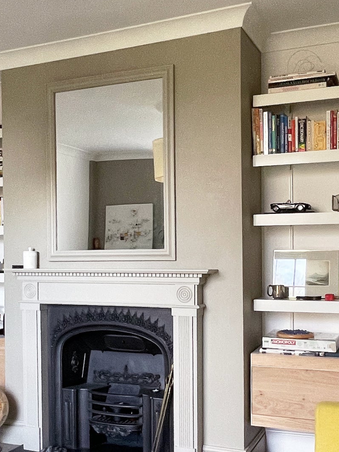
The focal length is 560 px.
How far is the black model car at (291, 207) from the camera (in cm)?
323.0
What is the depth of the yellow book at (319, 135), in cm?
313.1
